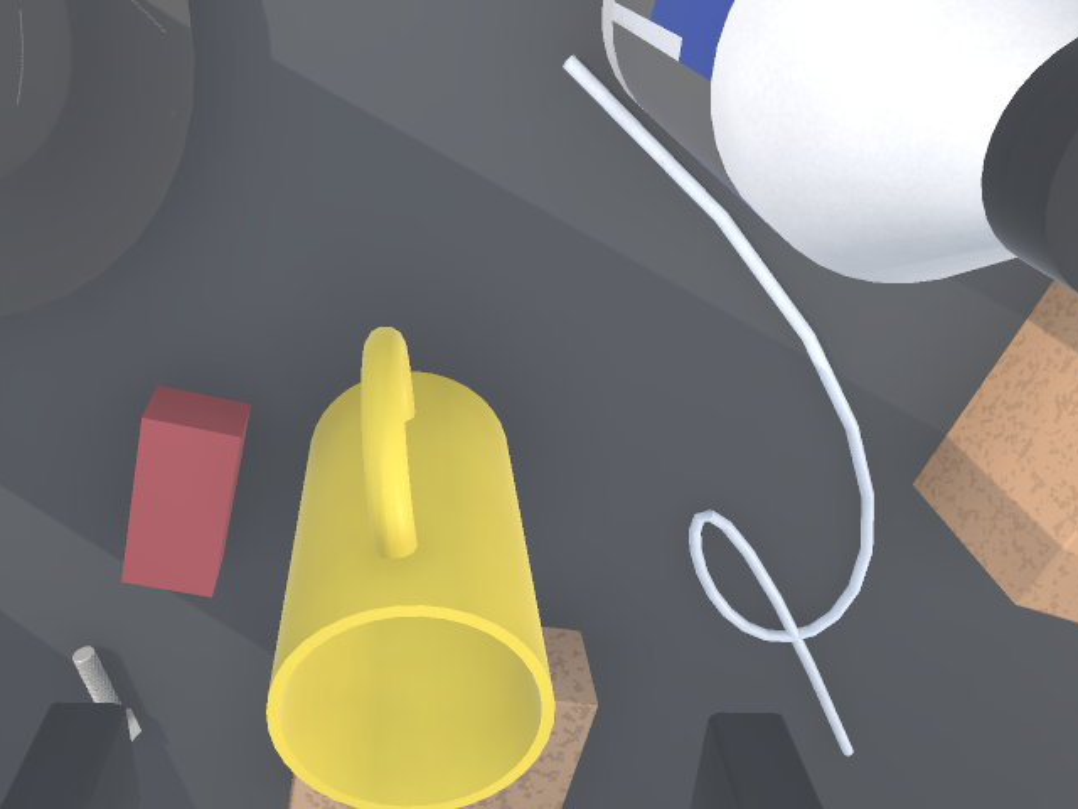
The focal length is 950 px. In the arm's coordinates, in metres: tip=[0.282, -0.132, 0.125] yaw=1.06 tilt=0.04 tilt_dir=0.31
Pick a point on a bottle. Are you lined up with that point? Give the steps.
Bottle: pixel (918, 128)
Going straight down, the gripper lands at: (409, 229)
Offset right in the image ≈ 0.064 m
Offset up in the image ≈ 0.061 m
Image right, in the arm's axes = (cos(yaw), sin(yaw)) = (cos(1.06), sin(1.06)) = (0.489, 0.872)
Image up, in the arm's axes = (-sin(yaw), cos(yaw)) = (-0.872, 0.489)
Move = offset right × image right + offset up × image up = 0.064 × (0.489, 0.872) + 0.061 × (-0.872, 0.489) = (-0.022, 0.086) m
Goal = tip + move = (0.282, -0.132) + (-0.022, 0.086) = (0.260, -0.046) m
Distance to move = √((-0.022)² + 0.086²) = 0.089 m
Lined up (within 0.02 m)? 0.089 ≥ 0.02, so no
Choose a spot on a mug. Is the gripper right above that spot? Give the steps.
Mug: pixel (460, 562)
Going straight down, the gripper lands at: (409, 229)
Offset right in the image ≈ 0.012 m
Offset up in the image ≈ -0.047 m
Image right, in the arm's axes = (cos(yaw), sin(yaw)) = (cos(1.06), sin(1.06)) = (0.489, 0.872)
Image up, in the arm's axes = (-sin(yaw), cos(yaw)) = (-0.872, 0.489)
Move = offset right × image right + offset up × image up = 0.012 × (0.489, 0.872) + (-0.047) × (-0.872, 0.489) = (0.047, -0.013) m
Goal = tip + move = (0.282, -0.132) + (0.047, -0.013) = (0.329, -0.145) m
Distance to move = √(0.047² + (-0.013)²) = 0.049 m
Lined up (within 0.02 m)? 0.049 ≥ 0.02, so no
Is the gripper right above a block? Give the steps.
Block: pixel (184, 491)
Going straight down, the gripper lands at: (409, 229)
Offset right in the image ≈ -0.068 m
Offset up in the image ≈ -0.077 m
Image right, in the arm's axes = (cos(yaw), sin(yaw)) = (cos(1.06), sin(1.06)) = (0.489, 0.872)
Image up, in the arm's axes = (-sin(yaw), cos(yaw)) = (-0.872, 0.489)
Move = offset right × image right + offset up × image up = -0.068 × (0.489, 0.872) + (-0.077) × (-0.872, 0.489) = (0.034, -0.097) m
Goal = tip + move = (0.282, -0.132) + (0.034, -0.097) = (0.316, -0.229) m
Distance to move = √(0.034² + (-0.097)²) = 0.103 m
Lined up (within 0.02 m)? 0.103 ≥ 0.02, so no
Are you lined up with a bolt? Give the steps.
Bolt: pixel (100, 683)
Going straight down, the gripper lands at: (409, 229)
Offset right in the image ≈ -0.110 m
Offset up in the image ≈ -0.168 m
Image right, in the arm's axes = (cos(yaw), sin(yaw)) = (cos(1.06), sin(1.06)) = (0.489, 0.872)
Image up, in the arm's axes = (-sin(yaw), cos(yaw)) = (-0.872, 0.489)
Move = offset right × image right + offset up × image up = -0.110 × (0.489, 0.872) + (-0.168) × (-0.872, 0.489) = (0.093, -0.178) m
Goal = tip + move = (0.282, -0.132) + (0.093, -0.178) = (0.375, -0.310) m
Distance to move = √(0.093² + (-0.178)²) = 0.201 m
Lined up (within 0.02 m)? 0.201 ≥ 0.02, so no
